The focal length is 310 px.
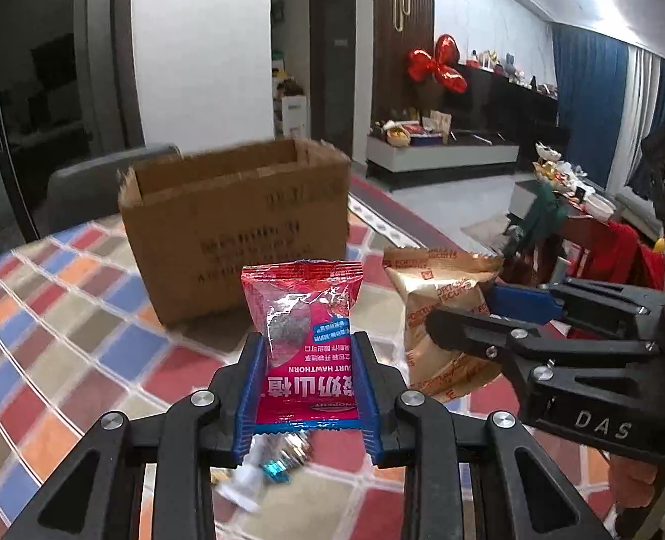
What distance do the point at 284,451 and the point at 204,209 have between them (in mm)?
214

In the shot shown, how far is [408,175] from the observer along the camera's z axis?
2373mm

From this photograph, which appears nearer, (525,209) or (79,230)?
(79,230)

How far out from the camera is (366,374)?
94 mm

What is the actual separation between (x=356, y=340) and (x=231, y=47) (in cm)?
136.6

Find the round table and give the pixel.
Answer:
(33, 333)

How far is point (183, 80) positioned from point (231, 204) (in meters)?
1.135

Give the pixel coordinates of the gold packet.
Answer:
[441,302]

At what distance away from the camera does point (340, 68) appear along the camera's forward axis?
257.7 cm

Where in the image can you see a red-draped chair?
(622, 252)

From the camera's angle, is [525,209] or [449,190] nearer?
[525,209]

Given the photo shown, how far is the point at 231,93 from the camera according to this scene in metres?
1.124

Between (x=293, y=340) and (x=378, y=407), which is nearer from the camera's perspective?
(x=378, y=407)

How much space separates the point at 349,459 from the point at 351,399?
15.0 cm

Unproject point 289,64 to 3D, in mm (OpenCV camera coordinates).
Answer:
(-487, -2598, 3256)

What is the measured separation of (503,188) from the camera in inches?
105.78

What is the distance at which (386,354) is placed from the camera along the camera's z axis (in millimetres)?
302

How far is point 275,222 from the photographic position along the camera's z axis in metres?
0.298

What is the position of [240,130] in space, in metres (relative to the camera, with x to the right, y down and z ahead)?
(-0.404, -0.628, 1.246)

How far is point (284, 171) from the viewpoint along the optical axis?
0.273 metres

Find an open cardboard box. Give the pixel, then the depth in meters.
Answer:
[235,222], 0.277 meters

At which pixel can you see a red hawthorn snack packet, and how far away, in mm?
[303,318], 118 mm
